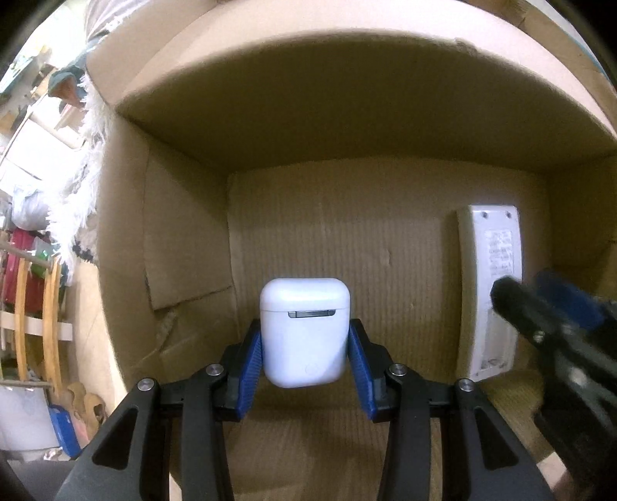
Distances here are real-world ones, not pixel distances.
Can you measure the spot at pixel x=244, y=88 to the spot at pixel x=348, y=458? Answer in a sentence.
The distance of the spot at pixel x=244, y=88 from the spot at pixel x=348, y=458 is about 17.9 centimeters.
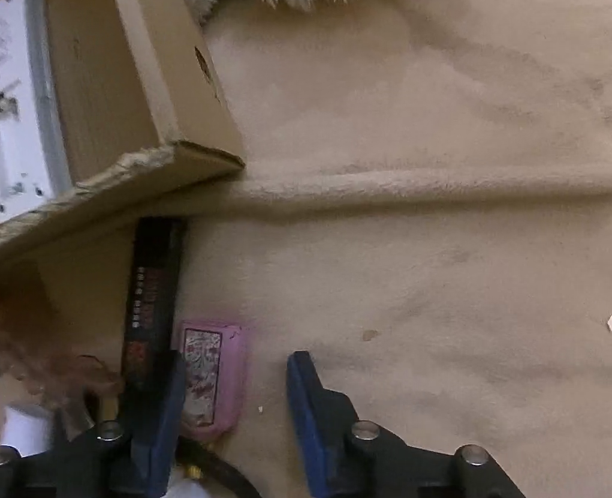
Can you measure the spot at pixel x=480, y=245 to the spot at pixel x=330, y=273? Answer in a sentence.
The distance of the spot at pixel x=480, y=245 from the spot at pixel x=330, y=273 is about 5.7 centimeters.
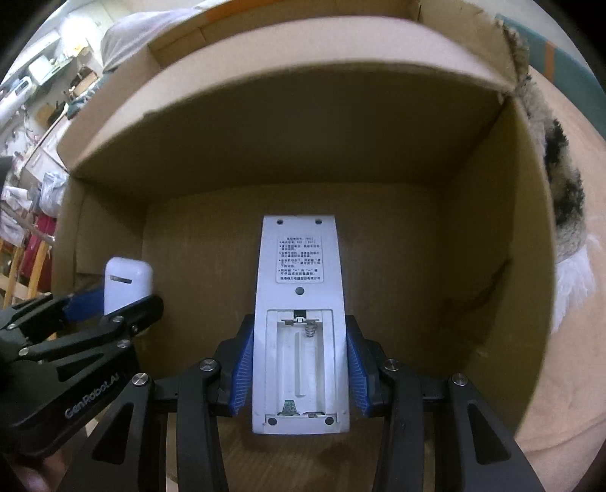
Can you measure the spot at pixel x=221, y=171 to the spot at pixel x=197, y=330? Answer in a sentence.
The distance of the spot at pixel x=221, y=171 from the spot at pixel x=197, y=330 is about 12.5 centimeters.
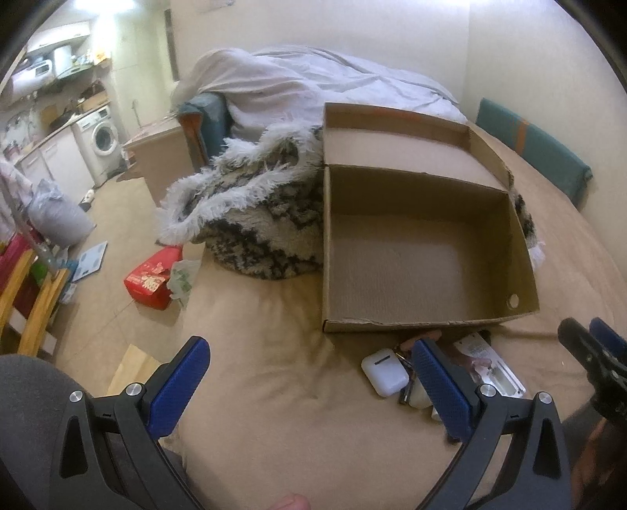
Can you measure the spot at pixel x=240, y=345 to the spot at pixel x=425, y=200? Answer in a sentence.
The distance of the spot at pixel x=240, y=345 from the spot at pixel x=425, y=200 is about 31.4 centimeters.
